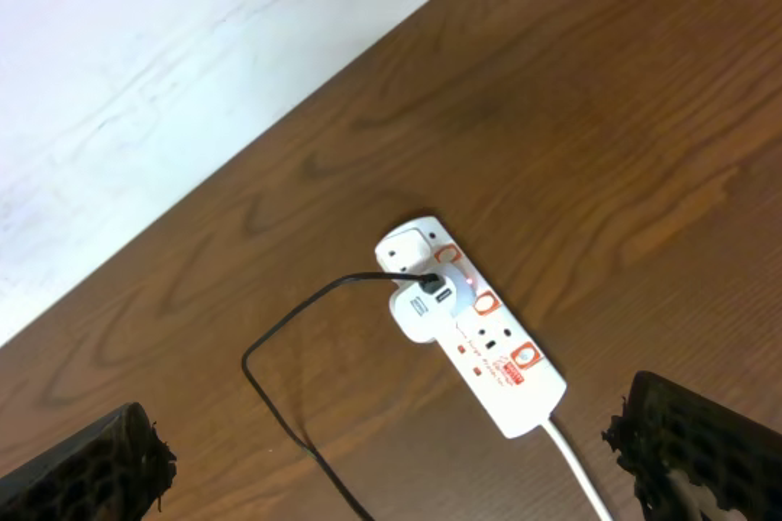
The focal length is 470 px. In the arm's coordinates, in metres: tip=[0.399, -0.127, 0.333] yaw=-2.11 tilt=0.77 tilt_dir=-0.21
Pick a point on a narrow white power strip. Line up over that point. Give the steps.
Narrow white power strip: pixel (494, 348)
Going straight down, the gripper lands at: (493, 407)
Gap right in the image ≈ 0.003 m
Gap up in the image ≈ 0.049 m
Image right, in the arm's axes = (cos(yaw), sin(yaw)) = (cos(-2.11), sin(-2.11)) = (-0.513, -0.858)
Image up, in the arm's axes = (-sin(yaw), cos(yaw)) = (0.858, -0.513)
Move = gap right × image right + gap up × image up = 0.003 × (-0.513, -0.858) + 0.049 × (0.858, -0.513) = (0.041, -0.028) m
New position = tip + move = (0.399, -0.127) + (0.041, -0.028) = (0.440, -0.155) m
Length of the move = √(0.041² + (-0.028)²) = 0.050 m
Already lined up (within 0.02 m)? 0.050 ≥ 0.02, so no
